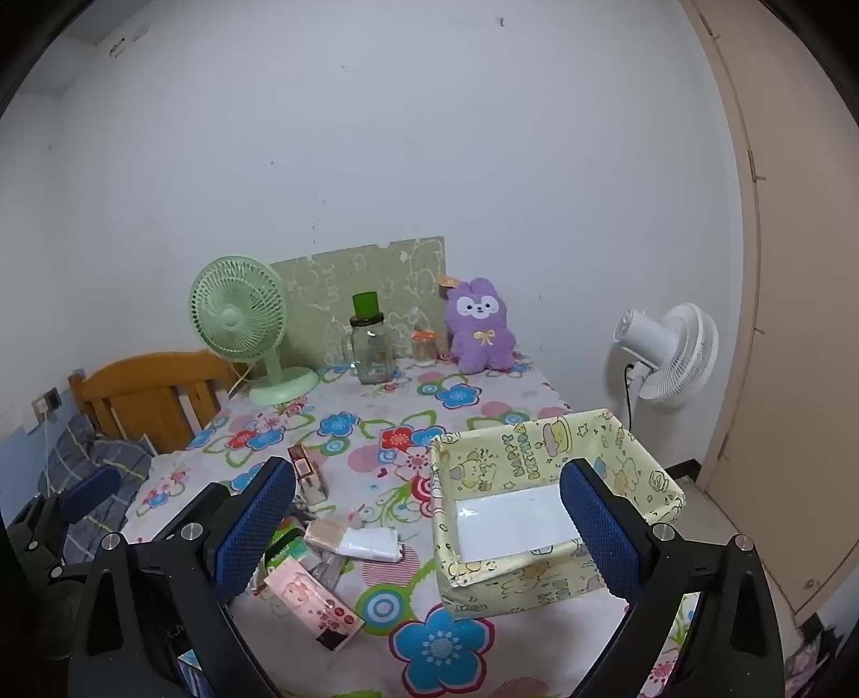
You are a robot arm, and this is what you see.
Which of the green desk fan seen at (237, 301) or the purple plush bunny seen at (475, 313) would come nearer the other if slid rightward in the camera's view?
the green desk fan
Sweeping the green desk fan seen at (237, 301) farther from the purple plush bunny seen at (475, 313): fingers go on which side of the green desk fan seen at (237, 301), right or left, in the camera view?
right
